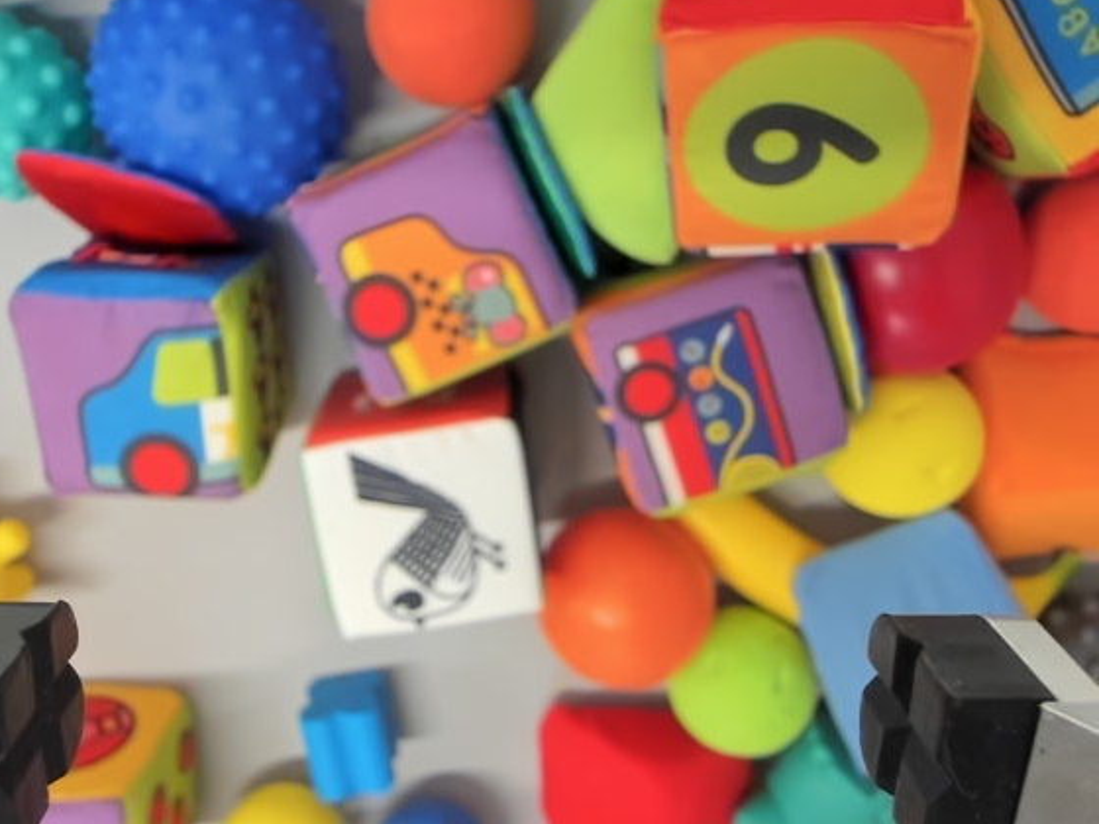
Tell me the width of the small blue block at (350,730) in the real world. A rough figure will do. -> 4 cm.
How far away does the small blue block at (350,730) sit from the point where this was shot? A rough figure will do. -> 43 cm.
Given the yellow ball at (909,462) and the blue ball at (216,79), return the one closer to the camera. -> The blue ball.
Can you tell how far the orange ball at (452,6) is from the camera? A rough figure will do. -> 33 cm.
